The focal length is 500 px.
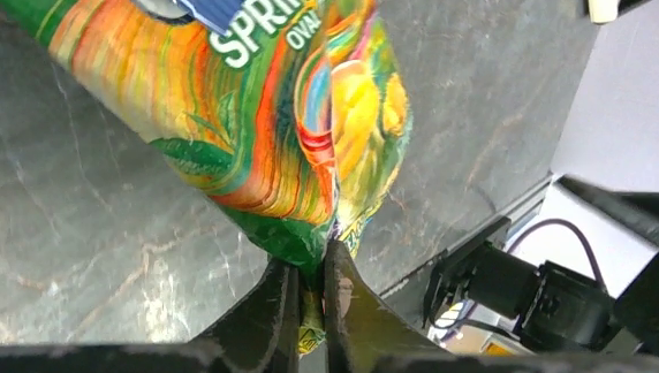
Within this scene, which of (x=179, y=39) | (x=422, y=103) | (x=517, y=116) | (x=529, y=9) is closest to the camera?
(x=179, y=39)

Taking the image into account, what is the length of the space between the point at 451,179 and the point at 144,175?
0.949 ft

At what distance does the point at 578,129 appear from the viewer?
727mm

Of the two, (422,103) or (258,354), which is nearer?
(258,354)

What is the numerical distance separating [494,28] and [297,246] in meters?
0.30

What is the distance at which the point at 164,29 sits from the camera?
4.04 inches

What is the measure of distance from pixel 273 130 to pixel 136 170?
0.219 feet

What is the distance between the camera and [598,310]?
44.6 cm

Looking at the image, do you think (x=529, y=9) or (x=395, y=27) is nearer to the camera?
(x=395, y=27)

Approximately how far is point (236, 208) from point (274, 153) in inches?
0.63

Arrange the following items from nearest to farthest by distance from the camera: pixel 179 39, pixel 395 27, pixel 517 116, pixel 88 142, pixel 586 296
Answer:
pixel 179 39, pixel 88 142, pixel 395 27, pixel 586 296, pixel 517 116

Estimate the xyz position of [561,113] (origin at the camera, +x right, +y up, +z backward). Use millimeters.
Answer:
(302, 95, -653)

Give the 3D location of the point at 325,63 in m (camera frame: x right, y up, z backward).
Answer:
(-0.001, 0.033, -0.133)

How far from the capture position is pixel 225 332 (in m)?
0.08

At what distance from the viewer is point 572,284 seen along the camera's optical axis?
0.46m

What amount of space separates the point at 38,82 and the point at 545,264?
48.6 cm

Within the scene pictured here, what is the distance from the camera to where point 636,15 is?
656 mm

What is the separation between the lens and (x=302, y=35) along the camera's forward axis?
12.7cm

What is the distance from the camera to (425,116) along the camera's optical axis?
324 millimetres

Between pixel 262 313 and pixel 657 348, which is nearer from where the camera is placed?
pixel 262 313

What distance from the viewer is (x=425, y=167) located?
0.36 metres

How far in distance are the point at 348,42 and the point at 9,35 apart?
0.09 m

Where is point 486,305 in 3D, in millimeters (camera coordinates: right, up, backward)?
(162, -123, -518)
